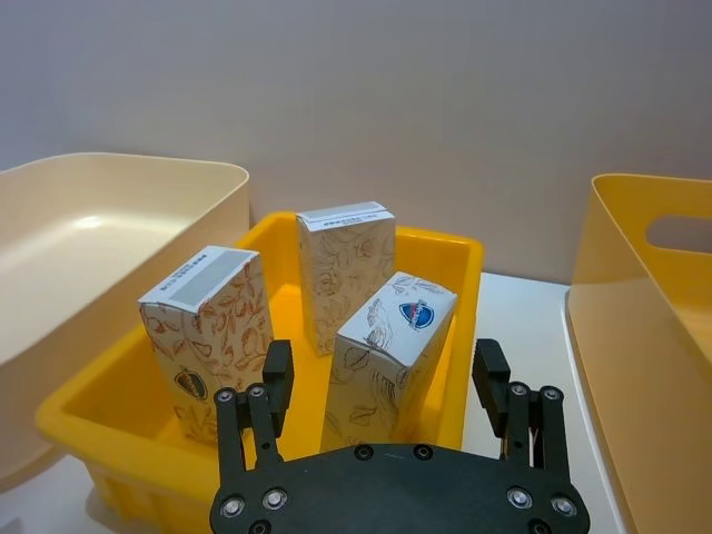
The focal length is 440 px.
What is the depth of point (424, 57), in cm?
36.2
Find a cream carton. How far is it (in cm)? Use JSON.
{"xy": [206, 316], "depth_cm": 20.6}
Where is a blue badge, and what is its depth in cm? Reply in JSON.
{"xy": [418, 314], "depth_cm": 19.7}
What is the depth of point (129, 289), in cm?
27.3
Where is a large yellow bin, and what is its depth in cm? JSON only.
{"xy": [641, 295], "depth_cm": 21.8}
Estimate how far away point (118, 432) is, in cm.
17.9
